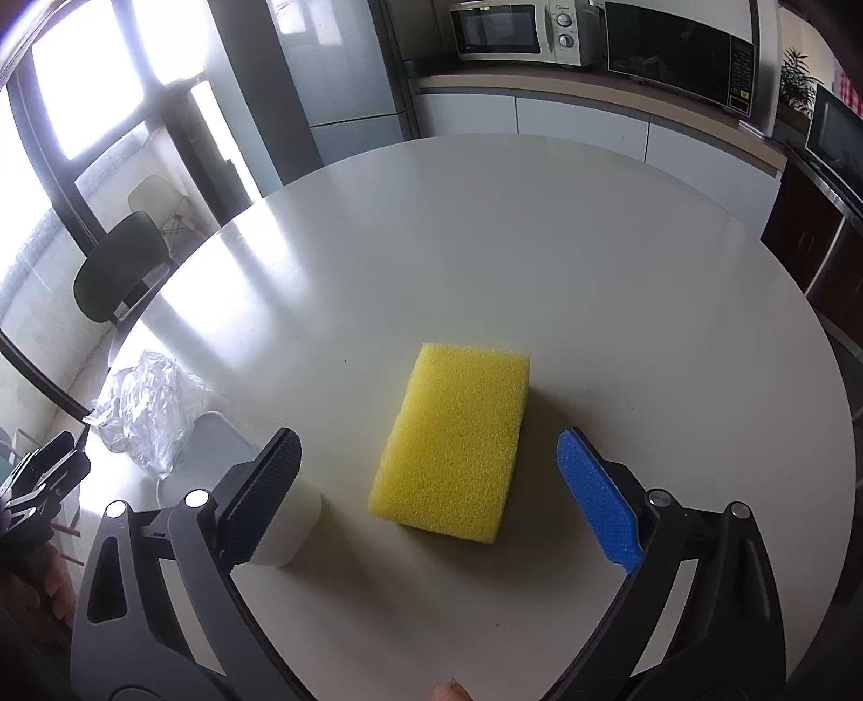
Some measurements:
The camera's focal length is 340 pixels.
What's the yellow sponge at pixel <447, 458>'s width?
56 millimetres
